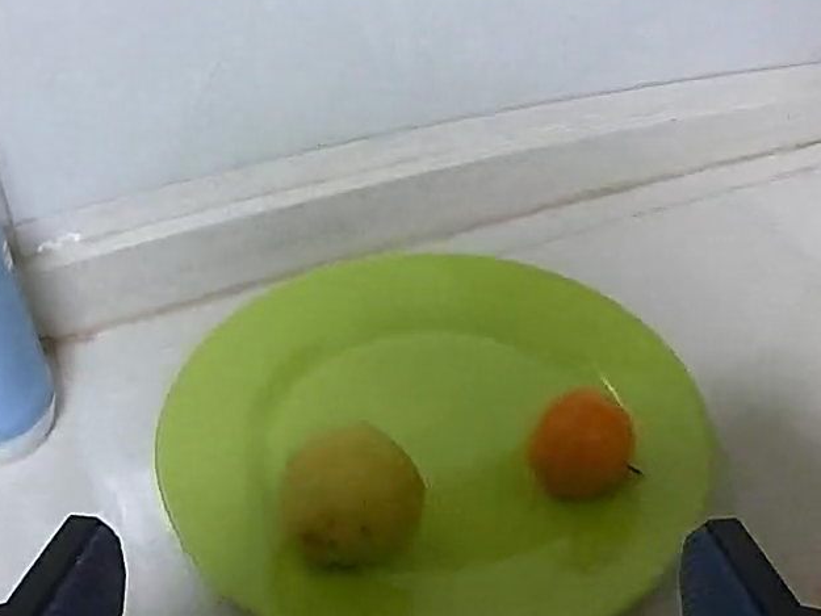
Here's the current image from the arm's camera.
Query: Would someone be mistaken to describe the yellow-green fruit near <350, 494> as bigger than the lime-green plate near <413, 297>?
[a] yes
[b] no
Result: a
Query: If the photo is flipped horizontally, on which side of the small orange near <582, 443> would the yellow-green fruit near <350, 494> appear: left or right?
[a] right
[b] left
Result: a
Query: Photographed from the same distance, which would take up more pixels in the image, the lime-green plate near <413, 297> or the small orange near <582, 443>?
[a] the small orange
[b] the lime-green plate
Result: b
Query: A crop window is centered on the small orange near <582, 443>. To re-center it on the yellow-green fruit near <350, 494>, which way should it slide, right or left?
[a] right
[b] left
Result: b
